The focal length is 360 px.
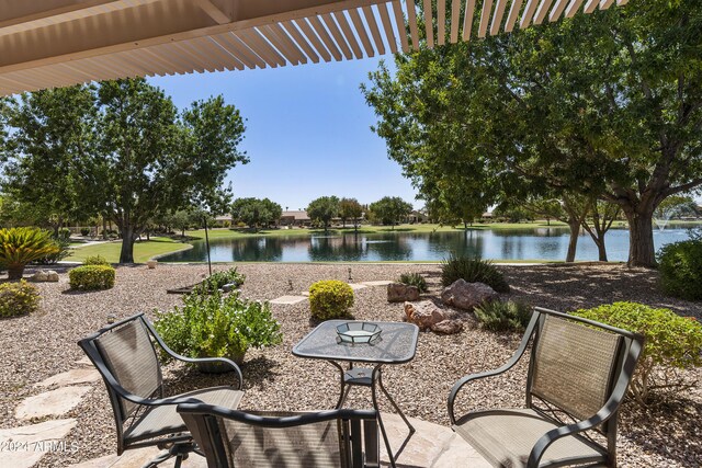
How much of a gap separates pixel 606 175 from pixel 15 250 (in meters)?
14.6

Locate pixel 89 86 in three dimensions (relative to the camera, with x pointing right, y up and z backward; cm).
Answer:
(-1132, 641, -1563)

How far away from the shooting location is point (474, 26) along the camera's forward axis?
8.75 meters

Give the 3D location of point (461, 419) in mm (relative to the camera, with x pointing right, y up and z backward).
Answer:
(633, -1065, -2076)

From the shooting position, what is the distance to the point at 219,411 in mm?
1083

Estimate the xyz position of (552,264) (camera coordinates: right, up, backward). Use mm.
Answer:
(6742, -1029, -12102)

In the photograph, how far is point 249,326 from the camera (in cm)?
381

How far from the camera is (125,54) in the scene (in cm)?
255

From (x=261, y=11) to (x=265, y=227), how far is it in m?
77.0

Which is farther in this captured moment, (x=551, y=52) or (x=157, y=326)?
(x=551, y=52)

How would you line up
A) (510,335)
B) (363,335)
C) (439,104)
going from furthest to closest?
(439,104)
(510,335)
(363,335)

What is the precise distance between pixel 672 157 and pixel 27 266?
20.1m

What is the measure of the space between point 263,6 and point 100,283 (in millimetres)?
9101

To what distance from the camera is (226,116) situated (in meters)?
17.2

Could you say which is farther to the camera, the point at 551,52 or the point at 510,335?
the point at 551,52

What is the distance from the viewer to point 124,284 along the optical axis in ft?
31.1

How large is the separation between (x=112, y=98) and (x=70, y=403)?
1676 cm

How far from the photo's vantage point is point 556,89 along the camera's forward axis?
23.9 feet

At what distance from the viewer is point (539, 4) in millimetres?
2199

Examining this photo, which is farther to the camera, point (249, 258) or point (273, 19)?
point (249, 258)

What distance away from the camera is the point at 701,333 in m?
2.69

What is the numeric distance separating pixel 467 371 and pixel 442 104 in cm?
659

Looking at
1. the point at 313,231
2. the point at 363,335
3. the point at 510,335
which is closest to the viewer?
the point at 363,335
